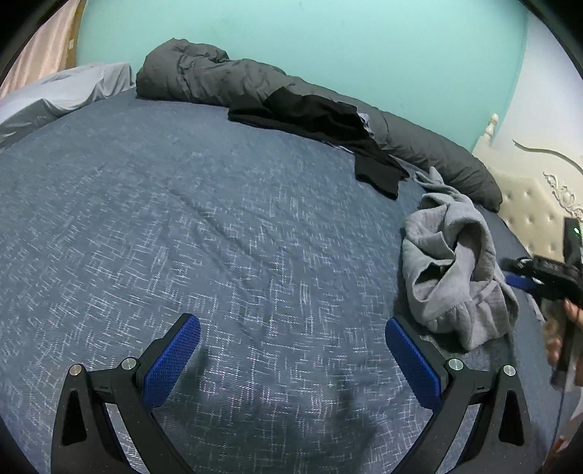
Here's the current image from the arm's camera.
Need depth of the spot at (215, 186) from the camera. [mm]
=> 276
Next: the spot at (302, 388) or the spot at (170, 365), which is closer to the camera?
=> spot at (170, 365)
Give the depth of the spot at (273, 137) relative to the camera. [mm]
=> 492
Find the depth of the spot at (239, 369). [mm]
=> 138
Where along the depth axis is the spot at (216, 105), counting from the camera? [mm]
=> 600
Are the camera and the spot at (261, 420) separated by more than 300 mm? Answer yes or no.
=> No.
